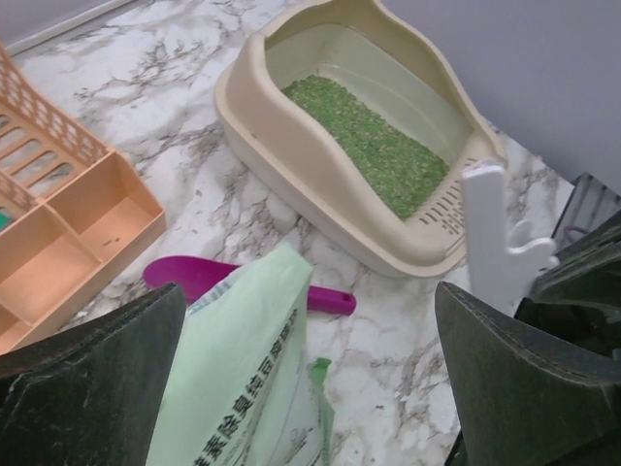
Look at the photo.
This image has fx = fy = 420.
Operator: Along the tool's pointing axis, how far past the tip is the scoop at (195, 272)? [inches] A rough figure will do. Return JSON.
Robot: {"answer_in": 7}
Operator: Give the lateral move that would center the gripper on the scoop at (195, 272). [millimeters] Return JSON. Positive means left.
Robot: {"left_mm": 132}
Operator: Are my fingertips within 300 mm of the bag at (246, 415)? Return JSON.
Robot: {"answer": true}
